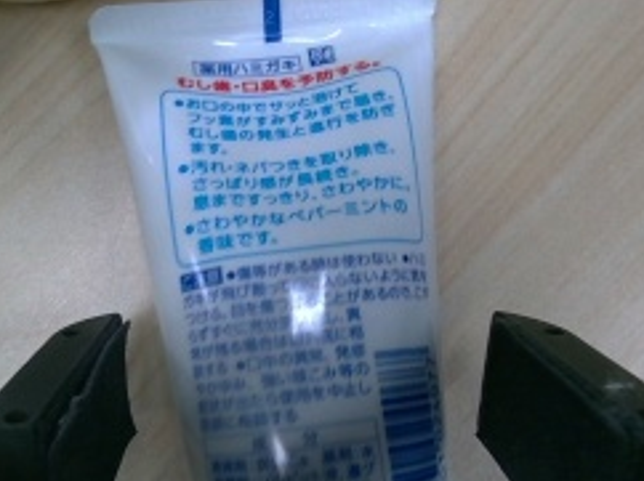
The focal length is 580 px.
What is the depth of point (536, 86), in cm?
11.5
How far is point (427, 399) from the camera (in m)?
0.09
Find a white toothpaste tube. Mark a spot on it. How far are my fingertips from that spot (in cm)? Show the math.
Where the fingertips would meet: pixel (299, 354), depth: about 11.4 cm
White toothpaste tube: pixel (299, 197), depth: about 9.4 cm
Ahead = object depth - fingertip depth = 9.4 - 11.4 = -2.0 cm
Right of the fingertips: about -0.2 cm
Down from the fingertips: about -2.7 cm
Total distance = sqrt(ahead^2 + right^2 + down^2) = sqrt((-2.0)^2 + (-0.2)^2 + (-2.7)^2) = 3.4 cm
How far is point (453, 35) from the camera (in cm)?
11.4
